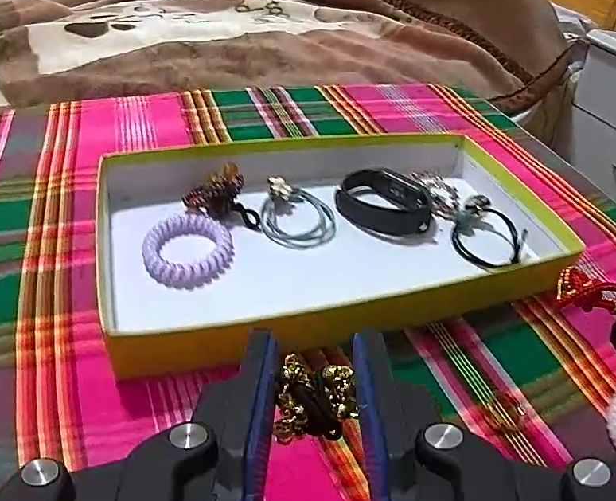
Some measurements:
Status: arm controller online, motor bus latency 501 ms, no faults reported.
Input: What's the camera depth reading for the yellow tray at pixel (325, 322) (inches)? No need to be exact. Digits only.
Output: 9
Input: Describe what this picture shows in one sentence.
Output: A gripper with a beaded gold and dark item between its jaws is in front of a shallow yellow-edged box holding hair ties and bands, on a colorful plaid cloth.
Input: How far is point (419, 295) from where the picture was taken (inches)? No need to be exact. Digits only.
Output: 9
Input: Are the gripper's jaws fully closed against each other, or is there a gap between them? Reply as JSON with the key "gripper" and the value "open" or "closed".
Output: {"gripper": "open"}
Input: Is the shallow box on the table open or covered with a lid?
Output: Open, with no lid on
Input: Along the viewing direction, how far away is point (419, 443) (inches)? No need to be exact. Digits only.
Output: 3
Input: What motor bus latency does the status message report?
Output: The reported motor bus latency is 501 ms.
